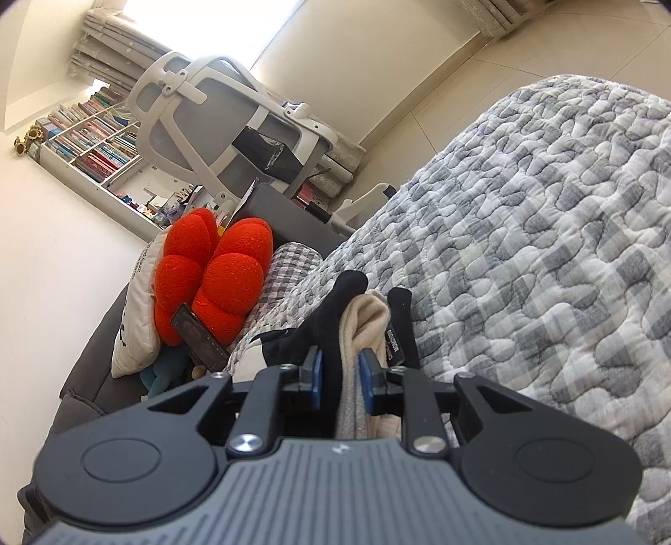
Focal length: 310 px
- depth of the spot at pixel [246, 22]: 1526 mm
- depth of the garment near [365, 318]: 161 mm
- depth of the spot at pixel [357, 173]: 1973 mm
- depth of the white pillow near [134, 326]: 639 mm
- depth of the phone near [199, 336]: 579 mm
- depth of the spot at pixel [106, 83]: 1526 mm
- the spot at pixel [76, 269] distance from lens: 1044 mm
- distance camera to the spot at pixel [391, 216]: 320 mm
